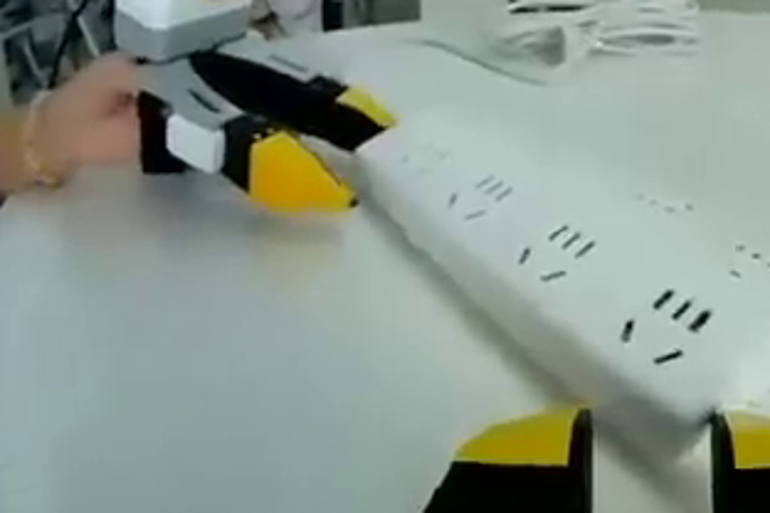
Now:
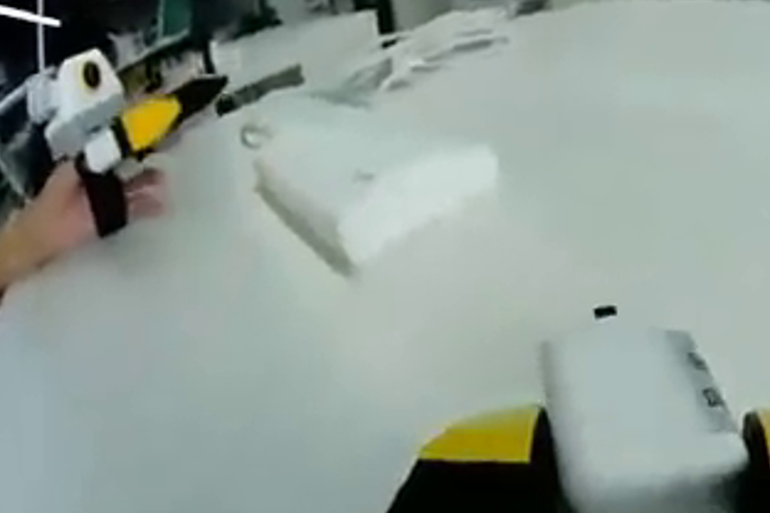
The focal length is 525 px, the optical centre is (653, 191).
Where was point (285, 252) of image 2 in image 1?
[431, 336]
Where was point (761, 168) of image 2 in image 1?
out of view
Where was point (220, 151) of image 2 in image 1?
hidden
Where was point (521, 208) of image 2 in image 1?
out of view
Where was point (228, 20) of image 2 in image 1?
out of view
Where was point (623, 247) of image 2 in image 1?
out of view
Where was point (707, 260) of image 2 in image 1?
out of view
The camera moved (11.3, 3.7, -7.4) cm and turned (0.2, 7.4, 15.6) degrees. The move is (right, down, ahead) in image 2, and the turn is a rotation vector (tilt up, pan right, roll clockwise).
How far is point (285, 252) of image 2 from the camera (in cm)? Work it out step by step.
Same point in image 1: (431, 336)
Lens distortion: too large to triangulate
Depth: about 22.0 cm
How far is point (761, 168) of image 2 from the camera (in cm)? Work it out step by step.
Same point in image 1: out of view, so can't triangulate
Depth: about 27.5 cm
